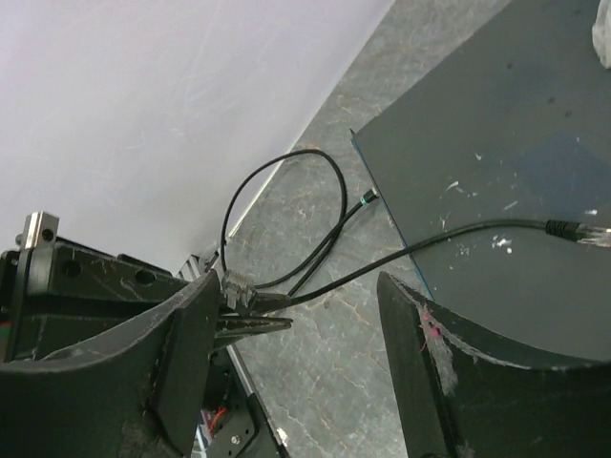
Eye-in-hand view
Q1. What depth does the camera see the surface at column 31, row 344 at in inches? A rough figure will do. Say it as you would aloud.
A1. Five inches

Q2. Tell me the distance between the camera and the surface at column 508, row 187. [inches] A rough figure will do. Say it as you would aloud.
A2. Thirteen inches

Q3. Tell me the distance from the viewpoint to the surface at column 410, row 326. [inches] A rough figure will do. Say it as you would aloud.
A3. Four inches

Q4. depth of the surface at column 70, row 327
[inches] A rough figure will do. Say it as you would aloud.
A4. Six inches

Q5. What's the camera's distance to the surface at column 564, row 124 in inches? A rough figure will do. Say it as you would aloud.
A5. Thirteen inches

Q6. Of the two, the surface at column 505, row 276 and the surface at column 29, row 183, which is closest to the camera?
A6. The surface at column 505, row 276

